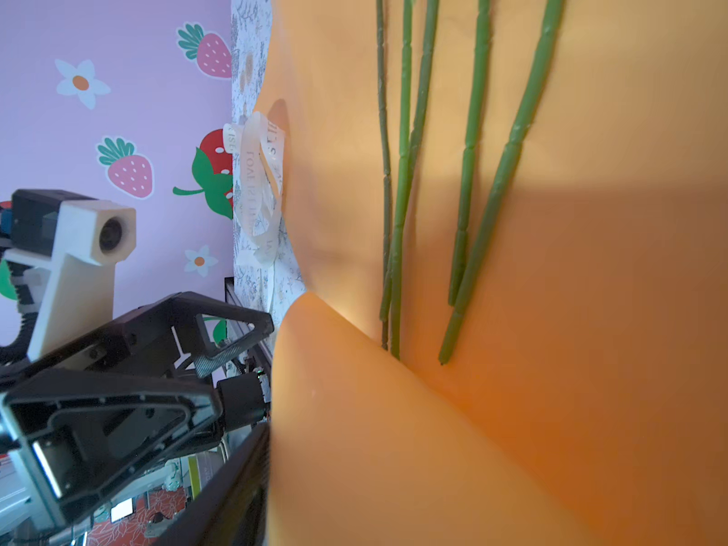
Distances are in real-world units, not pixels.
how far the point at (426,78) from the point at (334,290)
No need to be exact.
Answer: 0.16 m.
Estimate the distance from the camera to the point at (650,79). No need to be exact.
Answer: 0.09 m.
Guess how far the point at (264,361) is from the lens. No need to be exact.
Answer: 0.43 m.
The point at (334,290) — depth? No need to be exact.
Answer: 0.27 m.
